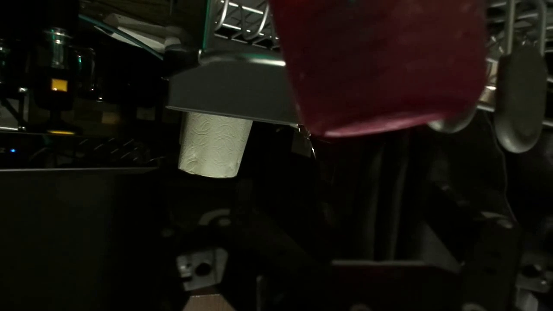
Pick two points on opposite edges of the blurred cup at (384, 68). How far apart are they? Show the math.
Actual size ≈ 5.7 cm
Endpoints: (287, 68), (485, 68)
Size in pixels = 485 − 287 = 198 px
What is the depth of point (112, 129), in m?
1.491
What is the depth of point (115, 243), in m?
1.508
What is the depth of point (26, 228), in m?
1.337
